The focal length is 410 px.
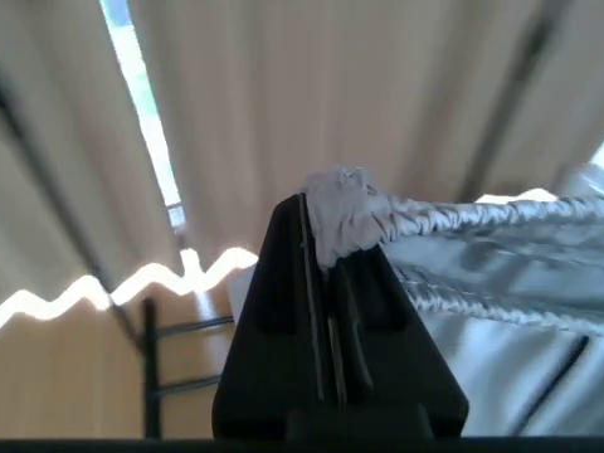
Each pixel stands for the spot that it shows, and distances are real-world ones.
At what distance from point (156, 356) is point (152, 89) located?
0.688 meters

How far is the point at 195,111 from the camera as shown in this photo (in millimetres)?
860

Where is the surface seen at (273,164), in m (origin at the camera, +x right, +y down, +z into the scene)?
(-0.075, -0.158, 1.030)

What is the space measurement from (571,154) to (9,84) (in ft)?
4.904

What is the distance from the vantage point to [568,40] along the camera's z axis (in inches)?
38.22

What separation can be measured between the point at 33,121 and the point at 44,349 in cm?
64.1

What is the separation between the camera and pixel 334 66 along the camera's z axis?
2.835 feet

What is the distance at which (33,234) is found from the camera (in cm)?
99.9

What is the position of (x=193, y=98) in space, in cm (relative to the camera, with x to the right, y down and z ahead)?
(-22.9, -26.6, 83.7)

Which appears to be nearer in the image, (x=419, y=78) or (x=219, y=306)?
(x=419, y=78)

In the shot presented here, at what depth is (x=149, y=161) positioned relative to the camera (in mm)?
918

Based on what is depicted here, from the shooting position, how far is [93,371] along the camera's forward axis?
1.035 m

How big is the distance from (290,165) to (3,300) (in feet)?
3.033

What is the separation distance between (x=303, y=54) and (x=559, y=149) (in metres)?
0.902

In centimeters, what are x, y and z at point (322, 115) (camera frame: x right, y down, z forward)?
(4.5, -25.9, 95.2)

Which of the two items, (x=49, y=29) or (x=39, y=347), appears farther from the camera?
(x=39, y=347)

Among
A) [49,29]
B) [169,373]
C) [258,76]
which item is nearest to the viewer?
[49,29]

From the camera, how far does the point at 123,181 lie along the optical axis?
0.958m

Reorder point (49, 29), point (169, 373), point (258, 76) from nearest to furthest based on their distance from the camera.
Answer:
point (49, 29) < point (258, 76) < point (169, 373)

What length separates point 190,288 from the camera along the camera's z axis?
121.8cm

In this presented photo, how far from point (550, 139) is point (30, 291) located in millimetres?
1583

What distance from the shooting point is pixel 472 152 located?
118.5 centimetres

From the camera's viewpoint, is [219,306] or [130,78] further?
[219,306]
